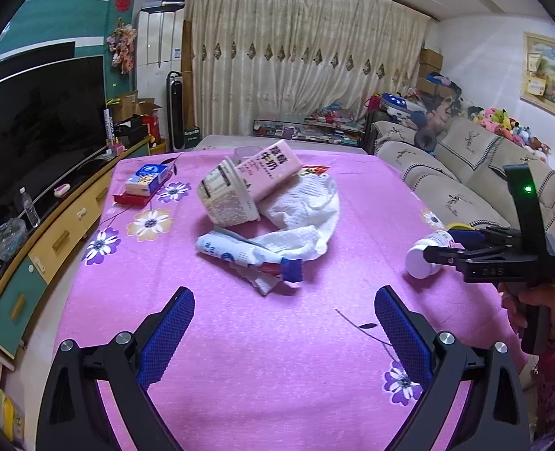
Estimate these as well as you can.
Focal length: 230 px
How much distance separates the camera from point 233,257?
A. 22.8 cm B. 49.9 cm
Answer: A. 22.8 cm
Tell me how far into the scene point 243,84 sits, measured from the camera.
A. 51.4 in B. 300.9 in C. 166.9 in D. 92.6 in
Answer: D. 92.6 in
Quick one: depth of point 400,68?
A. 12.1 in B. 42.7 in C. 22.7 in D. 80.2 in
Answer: D. 80.2 in
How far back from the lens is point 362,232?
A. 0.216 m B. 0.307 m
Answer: B. 0.307 m
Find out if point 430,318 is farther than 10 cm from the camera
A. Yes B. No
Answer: A. Yes
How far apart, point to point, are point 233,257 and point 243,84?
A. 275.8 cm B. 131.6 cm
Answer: A. 275.8 cm
